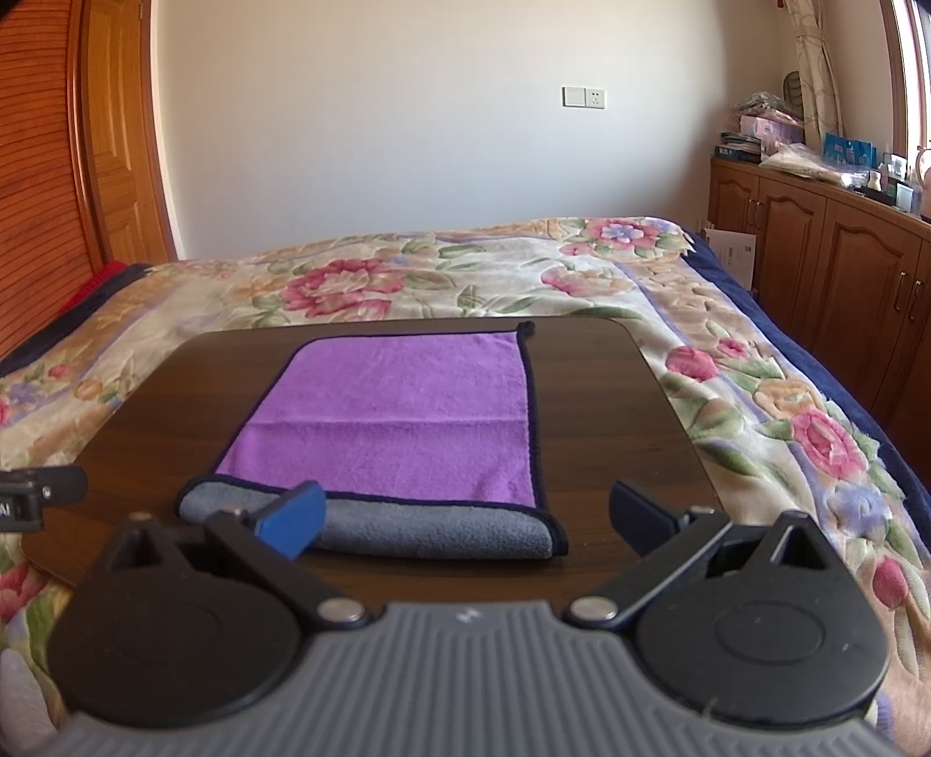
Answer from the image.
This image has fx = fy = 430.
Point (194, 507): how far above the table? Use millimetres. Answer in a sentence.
Relative to the table, the height of point (194, 507) is 20 millimeters.
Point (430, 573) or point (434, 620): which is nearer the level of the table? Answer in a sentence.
Of point (430, 573) and point (434, 620), point (430, 573) is lower.
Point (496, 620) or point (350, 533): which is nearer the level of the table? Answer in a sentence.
Of point (496, 620) and point (350, 533), point (350, 533) is lower.
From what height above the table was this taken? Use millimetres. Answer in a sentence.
The camera is 242 millimeters above the table.
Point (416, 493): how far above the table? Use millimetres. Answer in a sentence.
Relative to the table, the height of point (416, 493) is 0 millimeters.
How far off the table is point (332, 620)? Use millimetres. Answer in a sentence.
Relative to the table, the height of point (332, 620) is 186 millimeters.
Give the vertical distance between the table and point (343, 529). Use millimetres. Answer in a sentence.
Measured up from the table, point (343, 529) is at 17 millimeters.
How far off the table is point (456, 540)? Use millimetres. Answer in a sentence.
Point (456, 540) is 18 millimeters above the table.
